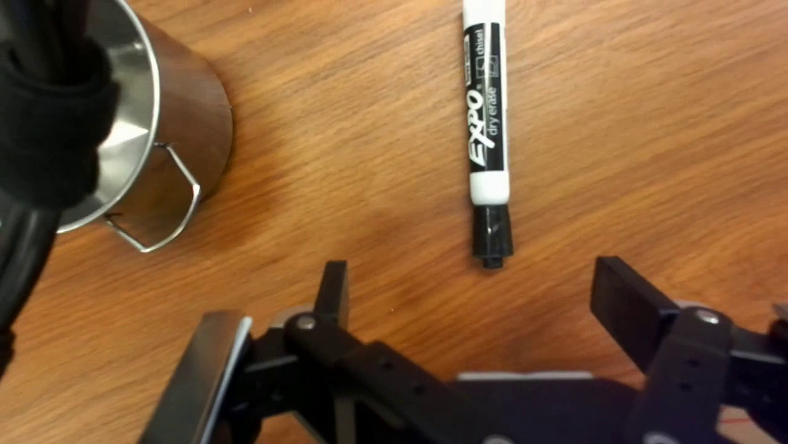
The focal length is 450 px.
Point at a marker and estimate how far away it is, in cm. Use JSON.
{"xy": [488, 123], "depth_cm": 20.4}
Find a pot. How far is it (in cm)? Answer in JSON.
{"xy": [191, 105], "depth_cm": 17.7}
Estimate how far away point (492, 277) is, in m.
0.217
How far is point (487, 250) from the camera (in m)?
0.207
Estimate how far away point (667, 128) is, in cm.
20.9
